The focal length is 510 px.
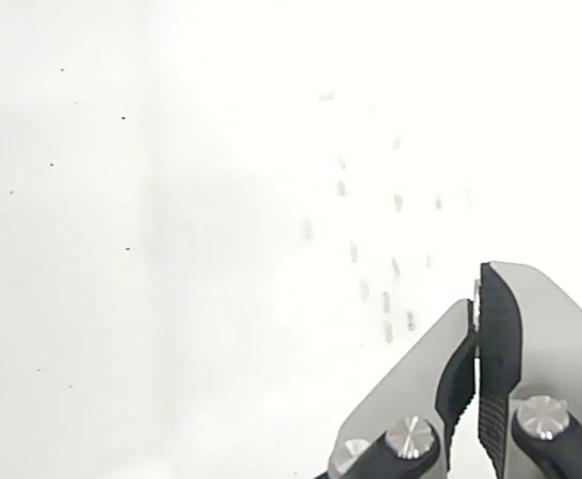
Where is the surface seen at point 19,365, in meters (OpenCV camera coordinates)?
(-0.100, 0.048, 0.221)

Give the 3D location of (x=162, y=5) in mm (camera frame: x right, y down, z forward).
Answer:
(-60, -116, 292)

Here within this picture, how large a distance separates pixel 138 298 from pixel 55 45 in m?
0.14

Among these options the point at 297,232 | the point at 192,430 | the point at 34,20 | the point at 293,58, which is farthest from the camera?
the point at 34,20

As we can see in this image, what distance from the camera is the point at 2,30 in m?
0.30

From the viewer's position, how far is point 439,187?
0.22m

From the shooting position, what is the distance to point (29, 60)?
0.955 feet

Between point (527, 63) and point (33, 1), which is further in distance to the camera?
point (33, 1)

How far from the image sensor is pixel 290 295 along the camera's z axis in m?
0.21

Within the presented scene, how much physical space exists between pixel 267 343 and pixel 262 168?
78 mm

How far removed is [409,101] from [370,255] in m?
0.08

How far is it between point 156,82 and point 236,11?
2.17 inches

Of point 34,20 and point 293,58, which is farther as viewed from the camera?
point 34,20

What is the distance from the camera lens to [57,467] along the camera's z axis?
0.658 feet

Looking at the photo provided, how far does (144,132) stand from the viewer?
258 mm

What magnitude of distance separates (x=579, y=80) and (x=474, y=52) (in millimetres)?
54

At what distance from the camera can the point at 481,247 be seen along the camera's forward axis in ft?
0.66

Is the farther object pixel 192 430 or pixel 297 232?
pixel 297 232

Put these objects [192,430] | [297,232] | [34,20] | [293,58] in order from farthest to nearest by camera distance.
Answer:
[34,20], [293,58], [297,232], [192,430]

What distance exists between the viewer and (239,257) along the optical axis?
8.69 inches

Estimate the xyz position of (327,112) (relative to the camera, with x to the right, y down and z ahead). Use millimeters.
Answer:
(18, -58, 245)

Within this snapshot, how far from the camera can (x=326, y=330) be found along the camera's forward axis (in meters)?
0.20

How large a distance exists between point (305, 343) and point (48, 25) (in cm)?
21.3
